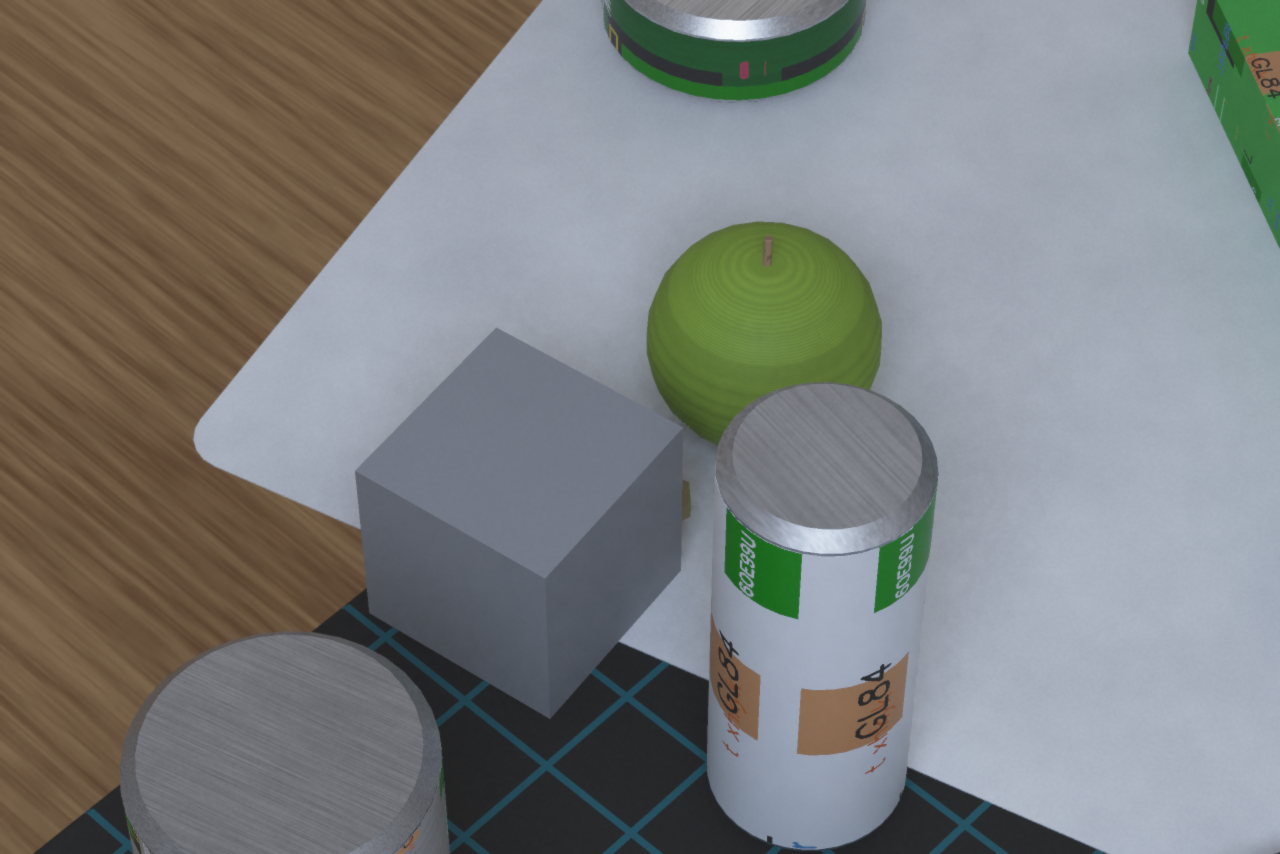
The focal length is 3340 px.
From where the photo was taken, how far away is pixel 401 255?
1.02 meters

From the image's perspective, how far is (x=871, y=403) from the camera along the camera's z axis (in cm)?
80.2

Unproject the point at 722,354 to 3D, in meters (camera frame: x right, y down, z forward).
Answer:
(0.023, -0.020, 0.923)

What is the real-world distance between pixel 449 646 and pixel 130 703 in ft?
3.17

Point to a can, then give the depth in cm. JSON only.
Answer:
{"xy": [817, 611], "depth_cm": 79.4}

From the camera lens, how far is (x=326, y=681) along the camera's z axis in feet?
2.56

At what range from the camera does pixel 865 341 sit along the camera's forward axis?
3.066 feet

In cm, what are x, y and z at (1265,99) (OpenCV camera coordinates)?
(18.9, -9.9, 100.8)

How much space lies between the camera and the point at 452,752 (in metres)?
0.90

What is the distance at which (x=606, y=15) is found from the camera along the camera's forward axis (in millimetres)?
1068

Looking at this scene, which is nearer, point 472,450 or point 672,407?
point 472,450

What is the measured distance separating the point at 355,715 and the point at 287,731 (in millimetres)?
16

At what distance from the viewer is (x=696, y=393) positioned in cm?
93.2

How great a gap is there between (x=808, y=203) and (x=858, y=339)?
0.357ft

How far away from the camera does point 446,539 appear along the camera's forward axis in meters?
0.88

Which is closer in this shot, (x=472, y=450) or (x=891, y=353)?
(x=472, y=450)

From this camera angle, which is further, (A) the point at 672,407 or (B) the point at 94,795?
(B) the point at 94,795

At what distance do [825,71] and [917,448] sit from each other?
11.45 inches
